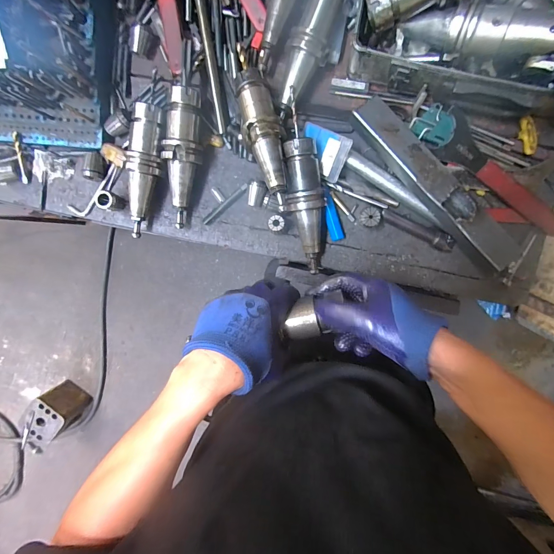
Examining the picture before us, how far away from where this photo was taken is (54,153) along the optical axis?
505 mm

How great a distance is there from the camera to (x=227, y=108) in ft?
1.556

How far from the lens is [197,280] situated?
1.356m

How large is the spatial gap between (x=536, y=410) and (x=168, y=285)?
4.274ft

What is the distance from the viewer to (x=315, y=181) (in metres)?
0.439

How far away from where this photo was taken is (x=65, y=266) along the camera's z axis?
1.370 metres

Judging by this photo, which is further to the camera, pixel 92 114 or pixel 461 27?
pixel 92 114

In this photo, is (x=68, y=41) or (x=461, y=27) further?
(x=68, y=41)

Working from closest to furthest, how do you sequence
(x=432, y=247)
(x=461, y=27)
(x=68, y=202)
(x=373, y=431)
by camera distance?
(x=373, y=431)
(x=461, y=27)
(x=432, y=247)
(x=68, y=202)

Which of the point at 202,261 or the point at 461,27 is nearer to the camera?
the point at 461,27

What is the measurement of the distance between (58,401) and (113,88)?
4.350 feet

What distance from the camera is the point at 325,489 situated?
229 mm

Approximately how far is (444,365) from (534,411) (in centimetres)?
7.8

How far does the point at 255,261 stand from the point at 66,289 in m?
0.866

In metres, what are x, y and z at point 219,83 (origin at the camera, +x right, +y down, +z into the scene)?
(-0.086, -0.294, 0.462)

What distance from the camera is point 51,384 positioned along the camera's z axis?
1438 millimetres

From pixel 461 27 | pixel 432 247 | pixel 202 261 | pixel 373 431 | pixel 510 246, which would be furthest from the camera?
pixel 202 261

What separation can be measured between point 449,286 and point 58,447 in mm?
1771

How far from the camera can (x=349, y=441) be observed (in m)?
0.274

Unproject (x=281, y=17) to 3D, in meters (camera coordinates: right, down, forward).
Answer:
(0.007, -0.367, 0.430)

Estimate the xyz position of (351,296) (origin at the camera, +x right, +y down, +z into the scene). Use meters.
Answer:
(0.086, 0.021, 0.349)

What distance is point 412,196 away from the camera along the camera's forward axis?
17.49 inches

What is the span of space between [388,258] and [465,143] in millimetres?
192
